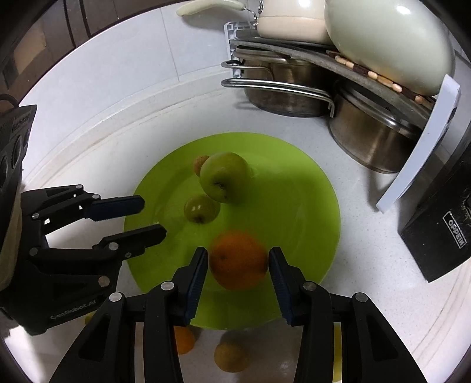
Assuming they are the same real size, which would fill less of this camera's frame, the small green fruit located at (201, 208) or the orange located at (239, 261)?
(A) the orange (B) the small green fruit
B

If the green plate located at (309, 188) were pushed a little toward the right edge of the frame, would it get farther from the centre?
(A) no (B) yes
B

